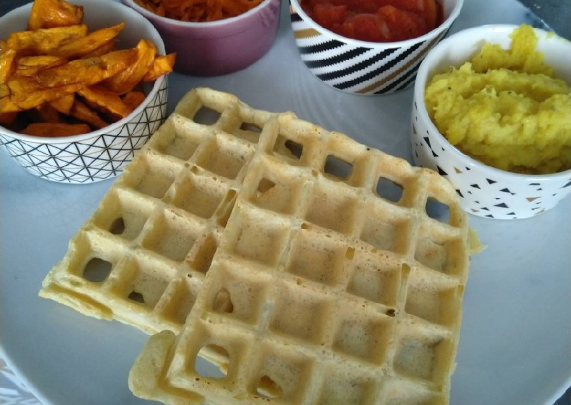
For a 1 inch opening, is the orange sweet potato slice located at [87, 69] narrow enough? Format: JSON Answer: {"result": true}
Length of the orange sweet potato slice located at [87, 69] (longest side)? I need it in inches. Format: JSON Answer: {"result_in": 1.8}
What's the length of the vector from the orange sweet potato slice located at [87, 69] to the savory waffle located at [161, 217]? I need it in inches. Format: JSON Answer: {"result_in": 3.0}
What's the depth of the orange sweet potato slice located at [87, 69] in this frame? I need it in inches. Format: JSON Answer: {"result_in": 14.6}
What's the camera's distance to the savory waffle located at [161, 217]? I need it in inches. Format: JSON Answer: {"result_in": 14.6}
